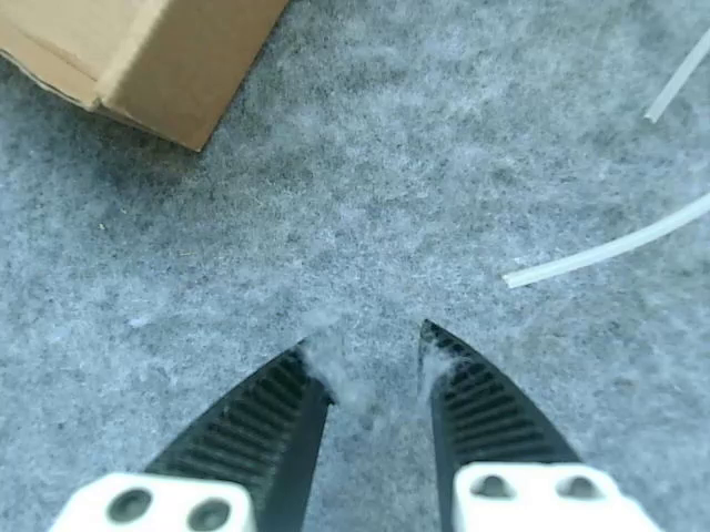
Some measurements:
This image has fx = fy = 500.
Tell me the distance between the surface at (447,102) and the surface at (404,436). Answer in cm. Leave out the unit. 8.9
Q: distance between the surface at (328,323) and the surface at (82,326)? Answer in cm. Leave out the unit. 7.4
Judging from the image, how far is the surface at (142,243) from the surface at (639,210)? Answer in cm. Leave out the unit. 13.5
What depth does the camera see the surface at (646,118) at? Answer in cm. Leave out the unit. 12.6
Please tell me the depth of the surface at (142,243) as seen from the camera. Answer in cm. Leave out the unit. 14.7
Tell me the distance from the viewpoint to the surface at (328,323). Answer in cm. Leave out the unit. 13.6
